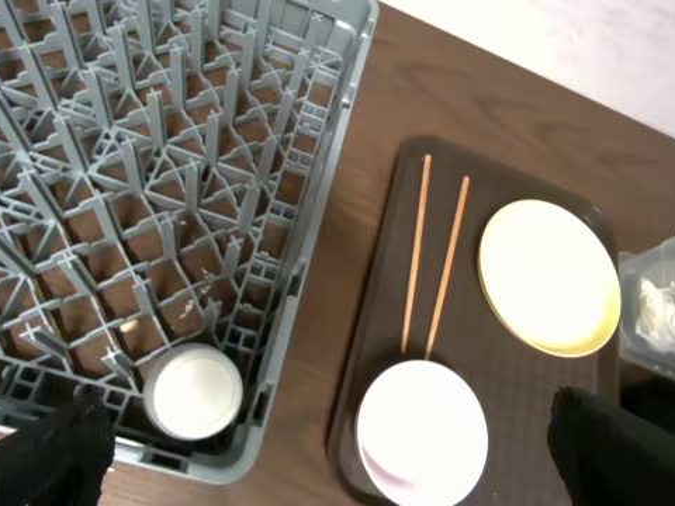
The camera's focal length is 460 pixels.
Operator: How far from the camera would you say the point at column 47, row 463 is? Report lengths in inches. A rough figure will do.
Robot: 3
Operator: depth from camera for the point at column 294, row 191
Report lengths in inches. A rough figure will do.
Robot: 19
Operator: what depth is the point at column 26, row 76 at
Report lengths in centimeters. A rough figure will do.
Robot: 43
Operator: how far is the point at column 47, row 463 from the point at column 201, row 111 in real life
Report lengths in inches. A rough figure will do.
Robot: 18
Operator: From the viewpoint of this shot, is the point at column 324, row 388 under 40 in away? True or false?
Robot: True
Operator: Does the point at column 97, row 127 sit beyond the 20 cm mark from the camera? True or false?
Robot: True
